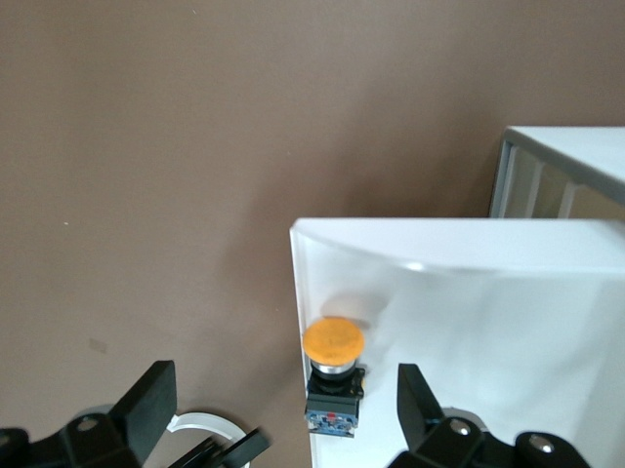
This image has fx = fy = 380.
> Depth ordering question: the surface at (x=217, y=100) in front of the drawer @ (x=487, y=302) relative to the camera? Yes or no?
no
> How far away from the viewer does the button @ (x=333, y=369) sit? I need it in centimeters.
Estimated at 24.0 cm.
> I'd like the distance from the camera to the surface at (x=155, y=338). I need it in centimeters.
57.7 cm or so.
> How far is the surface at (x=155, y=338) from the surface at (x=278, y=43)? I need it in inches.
Roughly 17.9 in in a straight line.
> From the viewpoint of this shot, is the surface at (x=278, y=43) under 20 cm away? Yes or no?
no
